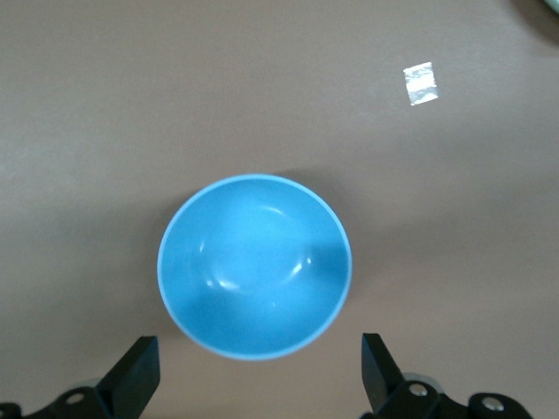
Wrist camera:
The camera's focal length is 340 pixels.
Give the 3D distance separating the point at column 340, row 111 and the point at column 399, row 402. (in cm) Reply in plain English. As the crow flies, the point at column 340, row 111 to the point at column 399, row 402 is 22.9cm.
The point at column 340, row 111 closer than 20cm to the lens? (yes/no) No.
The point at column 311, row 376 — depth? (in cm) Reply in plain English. From where the picture was taken, the point at column 311, row 376 is about 31.7cm away.
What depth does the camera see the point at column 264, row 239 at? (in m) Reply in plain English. The z-distance from the camera to the point at column 264, row 239 is 0.280m.
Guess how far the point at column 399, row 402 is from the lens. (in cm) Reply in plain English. Measured from the camera, the point at column 399, row 402 is 9.8cm away.
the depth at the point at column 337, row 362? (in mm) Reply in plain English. Relative to the camera, the point at column 337, row 362 sits at a depth of 318mm.
